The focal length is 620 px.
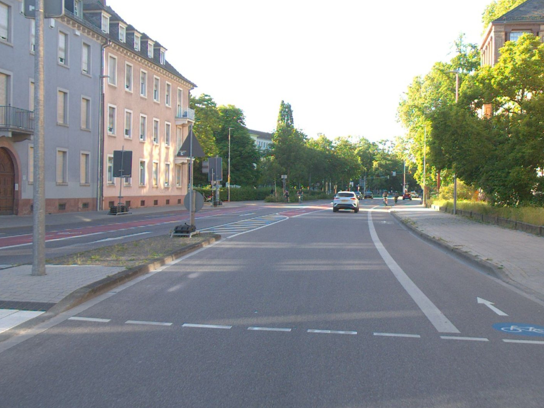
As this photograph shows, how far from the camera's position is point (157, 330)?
678 cm

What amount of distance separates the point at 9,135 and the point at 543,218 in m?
24.8

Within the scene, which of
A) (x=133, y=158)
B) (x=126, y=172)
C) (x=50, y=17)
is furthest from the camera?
(x=133, y=158)

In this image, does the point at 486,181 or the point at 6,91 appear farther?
the point at 6,91

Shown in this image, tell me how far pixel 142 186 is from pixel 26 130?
648 inches

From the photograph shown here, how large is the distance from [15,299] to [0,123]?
2712 cm

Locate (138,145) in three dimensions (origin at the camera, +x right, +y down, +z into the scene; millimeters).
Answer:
(-10454, -4360, 49381)

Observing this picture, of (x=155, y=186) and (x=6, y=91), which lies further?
(x=155, y=186)

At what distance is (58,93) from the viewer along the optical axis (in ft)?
123

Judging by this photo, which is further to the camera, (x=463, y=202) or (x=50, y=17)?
(x=463, y=202)

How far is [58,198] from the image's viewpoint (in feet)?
124

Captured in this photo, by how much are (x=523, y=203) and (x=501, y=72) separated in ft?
20.4

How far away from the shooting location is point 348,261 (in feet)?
45.0

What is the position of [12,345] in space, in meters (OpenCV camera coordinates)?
(-2.45, 1.27, 6.09)

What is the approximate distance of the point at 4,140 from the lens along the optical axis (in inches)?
1275

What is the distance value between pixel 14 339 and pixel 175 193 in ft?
171

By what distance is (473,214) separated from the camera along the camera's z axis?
108ft

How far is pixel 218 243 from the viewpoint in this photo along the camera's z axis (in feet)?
55.8

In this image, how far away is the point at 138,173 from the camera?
49498 mm

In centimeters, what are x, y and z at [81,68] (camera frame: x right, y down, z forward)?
(-1208, -824, 4022)

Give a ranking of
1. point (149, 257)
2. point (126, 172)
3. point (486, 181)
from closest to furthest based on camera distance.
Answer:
point (149, 257), point (486, 181), point (126, 172)

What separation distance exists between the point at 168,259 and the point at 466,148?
19181 millimetres

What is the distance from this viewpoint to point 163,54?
184 feet
